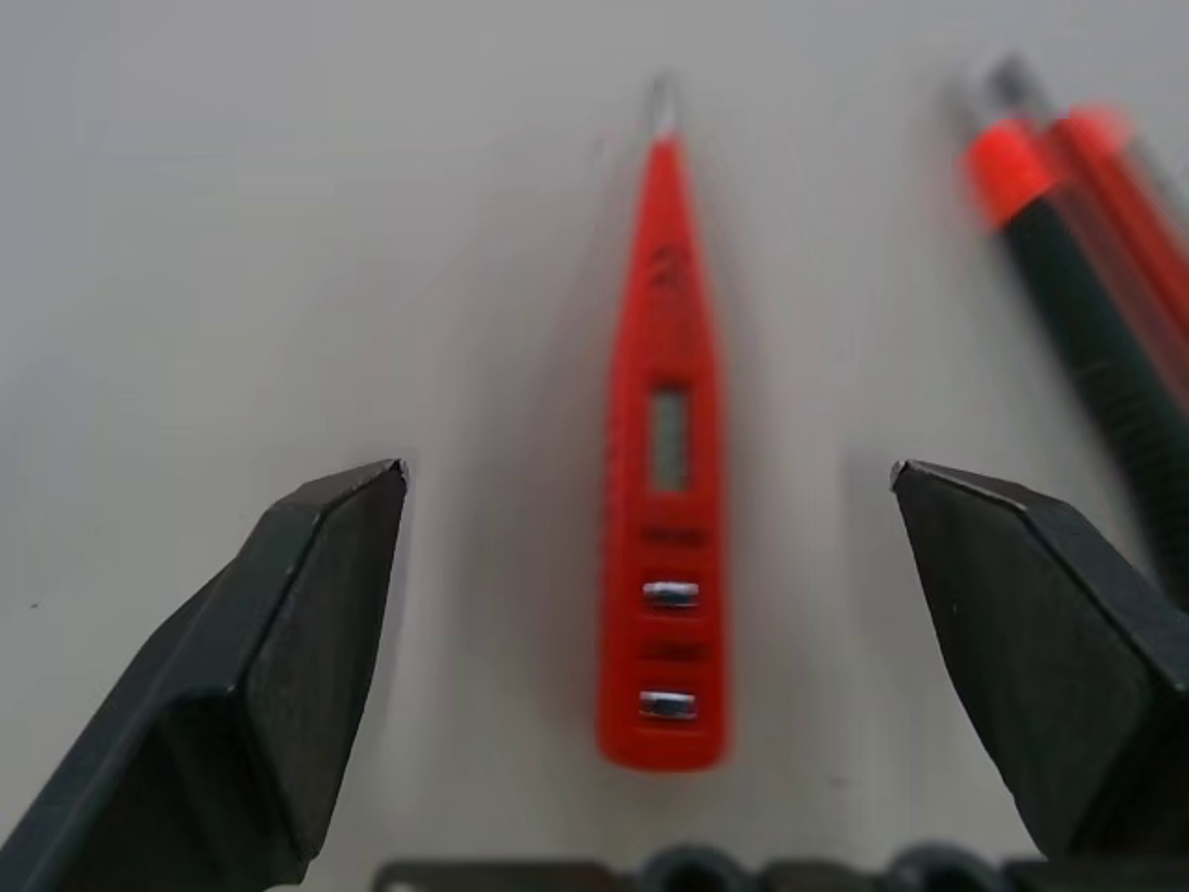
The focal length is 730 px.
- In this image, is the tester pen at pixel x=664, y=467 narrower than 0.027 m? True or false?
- true
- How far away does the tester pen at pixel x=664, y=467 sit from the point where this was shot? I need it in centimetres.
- 10.2 cm
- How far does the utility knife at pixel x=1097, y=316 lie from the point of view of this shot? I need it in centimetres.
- 12.0 cm
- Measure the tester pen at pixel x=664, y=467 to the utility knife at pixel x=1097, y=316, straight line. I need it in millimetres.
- 81 mm
